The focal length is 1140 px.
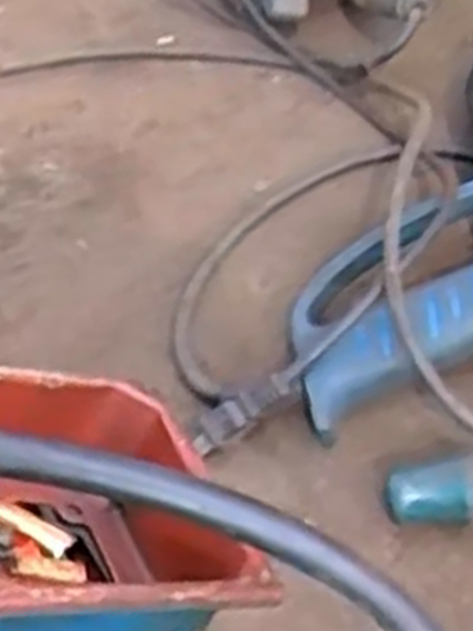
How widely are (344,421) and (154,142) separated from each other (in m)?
0.254

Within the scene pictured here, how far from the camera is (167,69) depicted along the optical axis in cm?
76.1

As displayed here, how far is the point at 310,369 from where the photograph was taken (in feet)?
1.799

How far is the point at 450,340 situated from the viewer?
54.9cm

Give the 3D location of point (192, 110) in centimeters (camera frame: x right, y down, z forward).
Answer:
(-2.8, -13.1, 73.0)

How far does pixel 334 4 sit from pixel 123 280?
276mm

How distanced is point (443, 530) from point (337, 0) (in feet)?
1.368

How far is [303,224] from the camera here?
0.656 metres

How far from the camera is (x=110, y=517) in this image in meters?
0.375

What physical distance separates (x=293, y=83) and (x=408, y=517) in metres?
0.331

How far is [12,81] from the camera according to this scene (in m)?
0.757

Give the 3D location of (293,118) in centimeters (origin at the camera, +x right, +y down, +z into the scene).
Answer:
(3.6, -12.4, 71.3)

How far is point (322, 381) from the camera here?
0.546m

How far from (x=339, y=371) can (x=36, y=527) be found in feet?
0.765

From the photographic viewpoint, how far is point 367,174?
0.672 meters

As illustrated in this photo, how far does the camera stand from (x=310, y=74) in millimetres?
736

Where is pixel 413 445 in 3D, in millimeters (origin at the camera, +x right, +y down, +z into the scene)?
(86, 63, 553)
